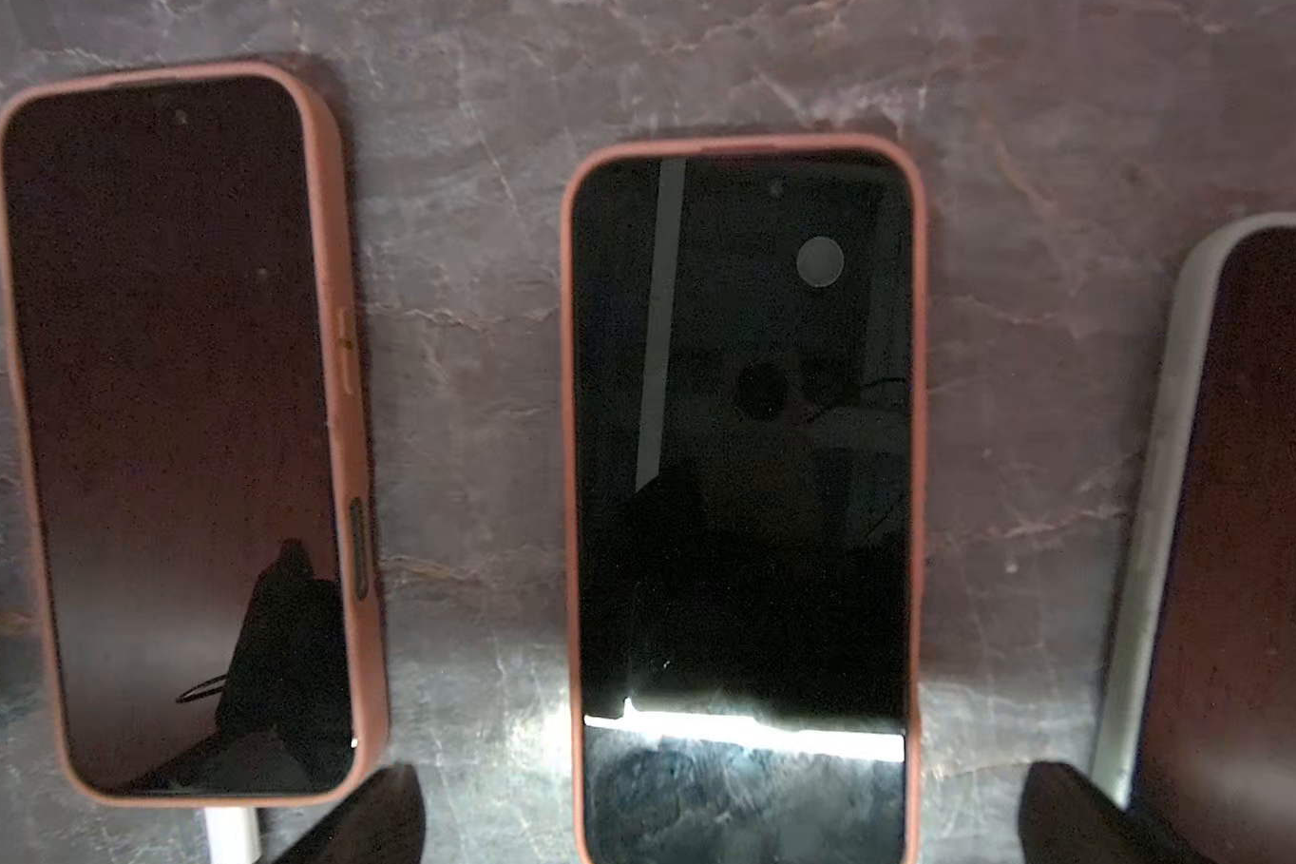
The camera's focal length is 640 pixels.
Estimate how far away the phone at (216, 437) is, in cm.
14.5
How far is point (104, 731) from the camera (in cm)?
14.5
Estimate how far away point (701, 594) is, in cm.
13.5
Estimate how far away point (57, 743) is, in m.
0.14
